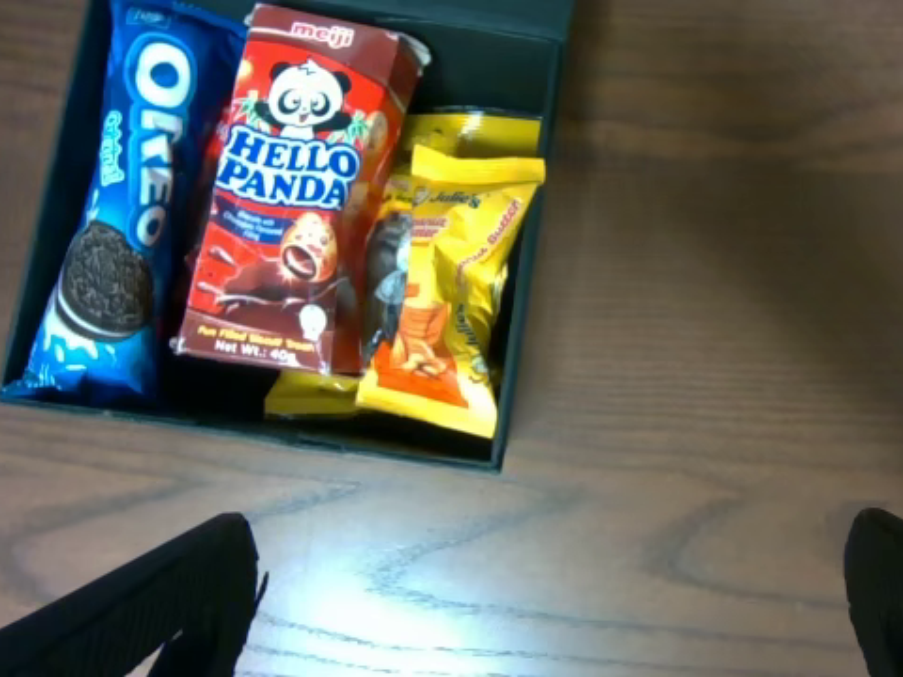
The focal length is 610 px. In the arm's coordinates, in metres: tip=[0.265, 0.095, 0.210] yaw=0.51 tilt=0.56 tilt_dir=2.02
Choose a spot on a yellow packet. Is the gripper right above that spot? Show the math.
Yellow packet: pixel (424, 384)
Going straight down, the gripper lands at: (526, 461)
Offset right in the image ≈ -0.042 m
Offset up in the image ≈ 0.036 m
Image right, in the arm's axes = (cos(yaw), sin(yaw)) = (cos(0.51), sin(0.51)) = (0.873, 0.488)
Image up, in the arm's axes = (-sin(yaw), cos(yaw)) = (-0.488, 0.873)
Move = offset right × image right + offset up × image up = -0.042 × (0.873, 0.488) + 0.036 × (-0.488, 0.873) = (-0.054, 0.011) m
Target = tip + move = (0.265, 0.095) + (-0.054, 0.011) = (0.211, 0.106) m
Length of the move = √((-0.054)² + 0.011²) = 0.055 m
Lined up (within 0.02 m)? 0.055 ≥ 0.02, so no
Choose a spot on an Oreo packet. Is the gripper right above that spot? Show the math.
Oreo packet: pixel (177, 46)
Going straight down, the gripper lands at: (526, 461)
Offset right in the image ≈ -0.148 m
Offset up in the image ≈ 0.176 m
Image right, in the arm's axes = (cos(yaw), sin(yaw)) = (cos(0.51), sin(0.51)) = (0.873, 0.488)
Image up, in the arm's axes = (-sin(yaw), cos(yaw)) = (-0.488, 0.873)
Move = offset right × image right + offset up × image up = -0.148 × (0.873, 0.488) + 0.176 × (-0.488, 0.873) = (-0.215, 0.081) m
Target = tip + move = (0.265, 0.095) + (-0.215, 0.081) = (0.050, 0.176) m
Length of the move = √((-0.215)² + 0.081²) = 0.230 m
Lined up (within 0.02 m)? 0.230 ≥ 0.02, so no
